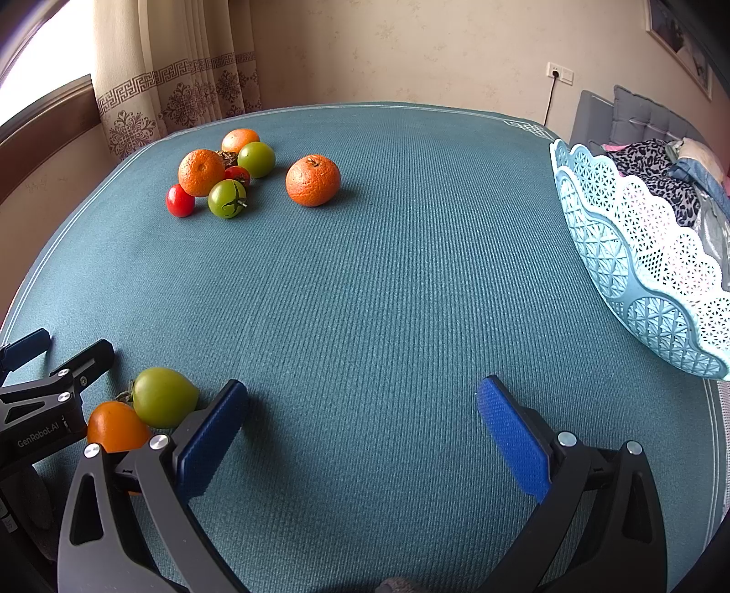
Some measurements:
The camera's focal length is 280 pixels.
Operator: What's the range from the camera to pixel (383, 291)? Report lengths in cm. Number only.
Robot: 14.1
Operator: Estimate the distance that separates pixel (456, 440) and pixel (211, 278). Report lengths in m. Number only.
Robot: 0.154
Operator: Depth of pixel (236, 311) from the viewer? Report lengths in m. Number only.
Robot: 0.135
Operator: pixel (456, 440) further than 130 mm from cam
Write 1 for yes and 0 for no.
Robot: 0
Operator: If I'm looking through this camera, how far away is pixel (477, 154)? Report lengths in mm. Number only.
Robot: 251
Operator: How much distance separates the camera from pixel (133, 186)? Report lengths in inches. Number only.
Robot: 9.6
